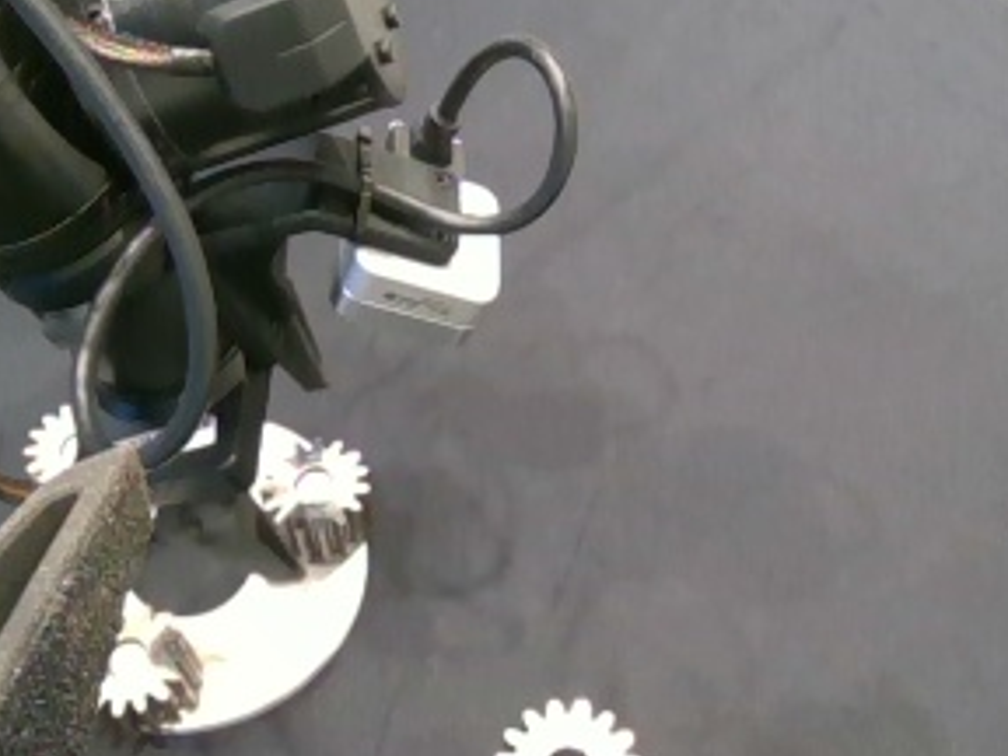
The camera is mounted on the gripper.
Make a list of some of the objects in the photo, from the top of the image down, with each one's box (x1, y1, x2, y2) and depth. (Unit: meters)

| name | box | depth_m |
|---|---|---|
| white plastic gear | [24, 406, 80, 483] | 0.437 |
| white plastic gear | [252, 441, 371, 567] | 0.437 |
| white plastic gear | [98, 595, 203, 735] | 0.403 |

